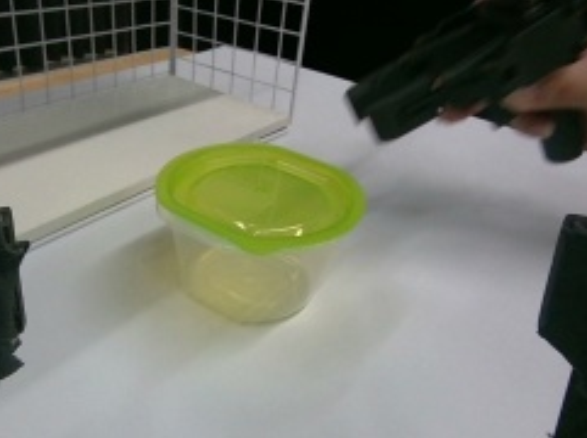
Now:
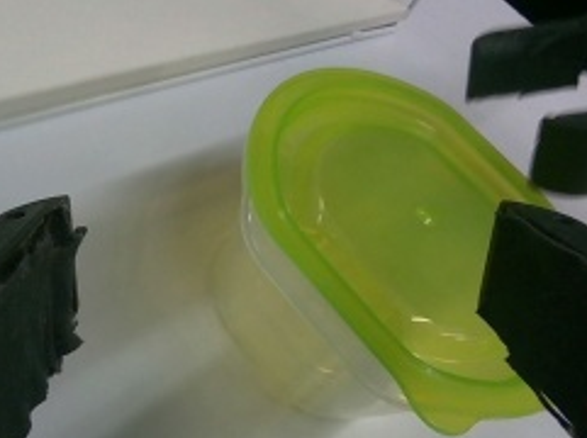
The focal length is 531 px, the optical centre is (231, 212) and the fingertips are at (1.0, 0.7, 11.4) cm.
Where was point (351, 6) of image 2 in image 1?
[251, 126]
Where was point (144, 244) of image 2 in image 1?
[131, 277]
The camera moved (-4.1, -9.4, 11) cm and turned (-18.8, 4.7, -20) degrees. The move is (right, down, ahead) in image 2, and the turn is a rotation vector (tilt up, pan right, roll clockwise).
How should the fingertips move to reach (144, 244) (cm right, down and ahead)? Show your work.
In image 1: (131, 277)
Lens distortion: small
Without the rotation = (131, 277) rotated by (18.8, -4.7, 20) degrees = (97, 56)
Parallax in y = 56 − 244 = -188 px
Pixels from centre = 56 − 212 = -156 px
Depth = (focal length × move down − pixels from centre × move ahead) ÷ parallax = (531 × (-9.4) − (-156) × 11) ÷ (-188) = (-4991.4 − (-1716)) ÷ (-188) = -3275.4 ÷ (-188) = 17.4 cm
Right of the camera = (x − centre x) × depth ÷ focal length = (144 − 231) × 17.4 ÷ 531 = -2.9 cm
Down from the camera = (y − centre y) × depth ÷ focal length = (244 − 212) × 17.4 ÷ 531 = 1.0 cm
Offset = (right, down, depth) − fingertips = (-2.9, 1.0, 17.4) − (1.0, 0.7, 11.4) = (-3.9, 0.3, 6.0) cm
Is that point where the fingertips would close? no
